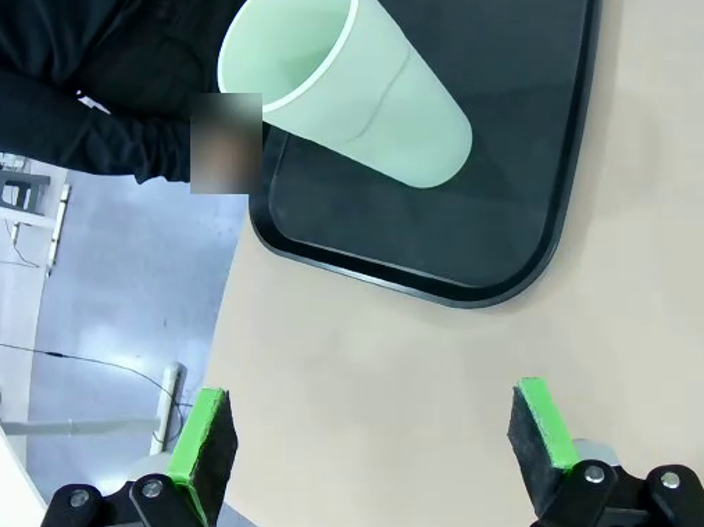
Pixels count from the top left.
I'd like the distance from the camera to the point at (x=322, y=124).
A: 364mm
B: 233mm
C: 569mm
B
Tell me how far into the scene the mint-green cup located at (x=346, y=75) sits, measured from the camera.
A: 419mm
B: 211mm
B
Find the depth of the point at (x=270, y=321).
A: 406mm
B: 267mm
A
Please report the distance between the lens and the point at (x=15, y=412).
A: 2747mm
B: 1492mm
A
